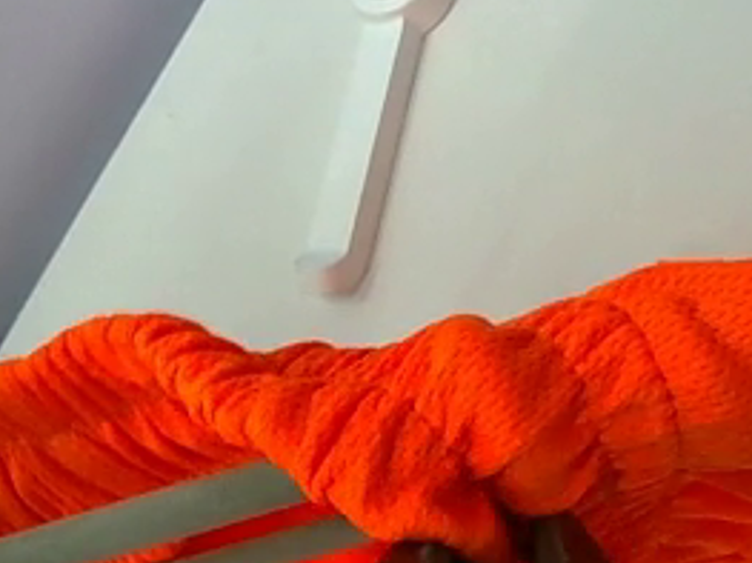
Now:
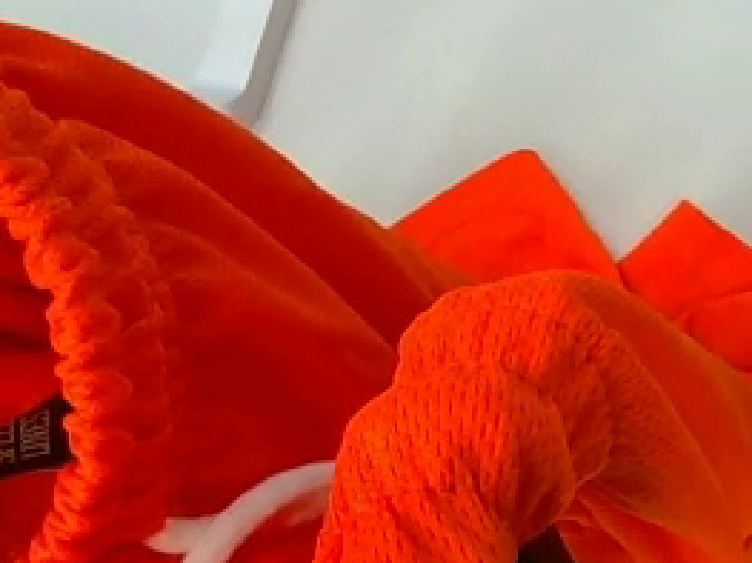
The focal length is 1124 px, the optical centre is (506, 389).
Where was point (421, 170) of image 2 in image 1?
[511, 306]
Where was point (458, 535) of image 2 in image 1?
moved
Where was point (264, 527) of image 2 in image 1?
out of view
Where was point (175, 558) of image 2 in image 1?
out of view
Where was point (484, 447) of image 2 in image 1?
moved
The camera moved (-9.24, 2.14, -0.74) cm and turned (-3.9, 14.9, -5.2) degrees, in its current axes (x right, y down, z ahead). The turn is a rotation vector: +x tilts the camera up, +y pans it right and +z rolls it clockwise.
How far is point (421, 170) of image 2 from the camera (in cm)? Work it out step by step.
Same point in image 1: (511, 306)
Lens distortion: small
Corrected for the turn = (511, 306) rotated by (3.9, -14.9, 5.2) degrees = (223, 211)
Disparity in x = 223 - 421 = -198 px
Pixels from centre = 223 - 506 = -283 px
Depth = (focal length * move right - pixels from centre * move ahead) / disparity = (1124 * (-9.24) - (-283) * (-0.74)) / (-198) = (-10385.76 - 209.42) / (-198) = -10595.18 / (-198) = 53.5 cm
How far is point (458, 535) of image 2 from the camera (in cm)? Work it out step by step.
Same point in image 1: it moved, so can't triangulate
Estimated depth: about 11.0 cm
